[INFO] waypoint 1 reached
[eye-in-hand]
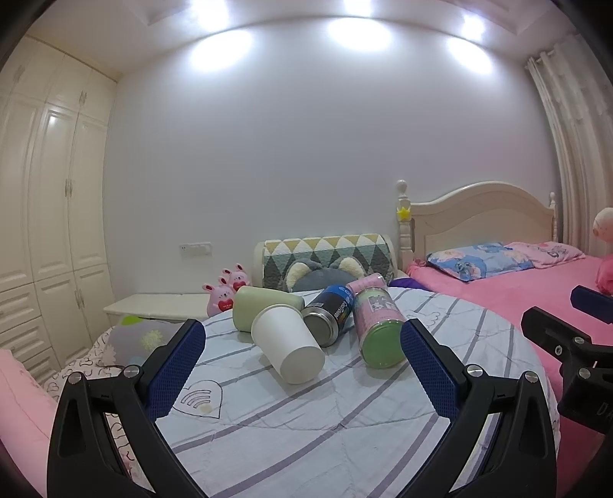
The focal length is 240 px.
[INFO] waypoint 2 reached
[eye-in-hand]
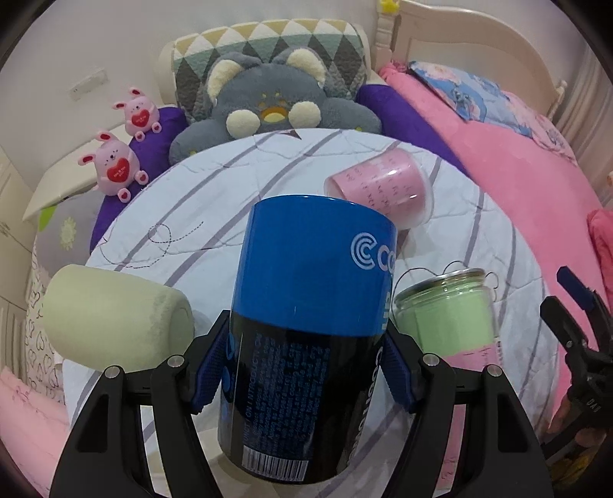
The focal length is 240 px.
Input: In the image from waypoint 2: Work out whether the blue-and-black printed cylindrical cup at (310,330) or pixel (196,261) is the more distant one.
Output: pixel (196,261)
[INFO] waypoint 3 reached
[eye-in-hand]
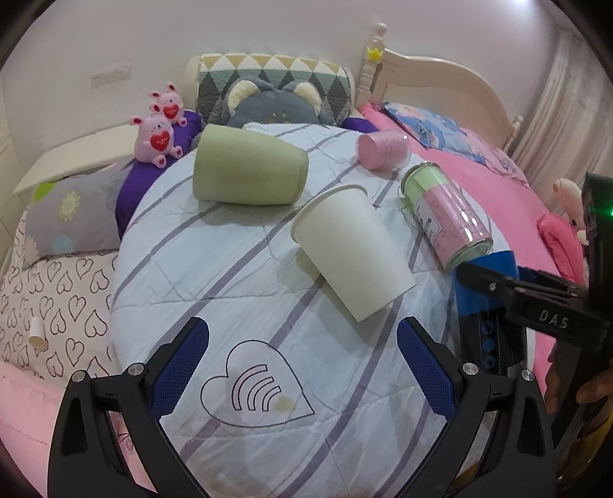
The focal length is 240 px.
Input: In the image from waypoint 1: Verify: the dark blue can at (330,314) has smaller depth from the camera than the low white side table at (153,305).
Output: Yes.
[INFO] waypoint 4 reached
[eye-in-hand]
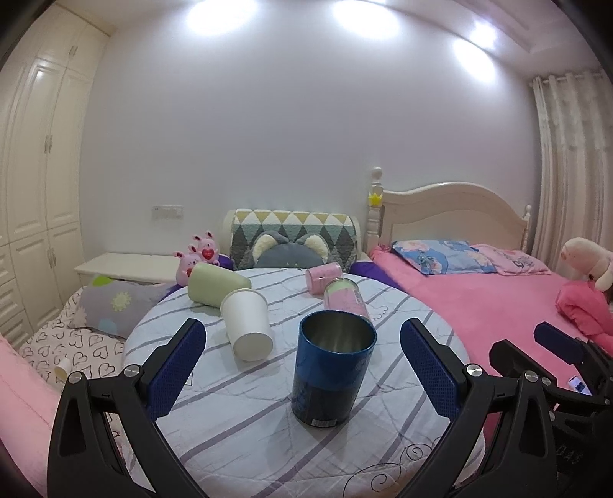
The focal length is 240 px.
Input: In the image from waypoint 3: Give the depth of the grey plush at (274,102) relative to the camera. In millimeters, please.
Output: 729
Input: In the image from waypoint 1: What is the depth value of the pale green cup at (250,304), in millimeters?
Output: 360
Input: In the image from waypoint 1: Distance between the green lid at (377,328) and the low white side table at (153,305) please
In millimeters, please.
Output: 1489
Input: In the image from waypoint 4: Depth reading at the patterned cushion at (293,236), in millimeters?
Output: 1211
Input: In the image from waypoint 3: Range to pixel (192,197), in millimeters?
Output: 231
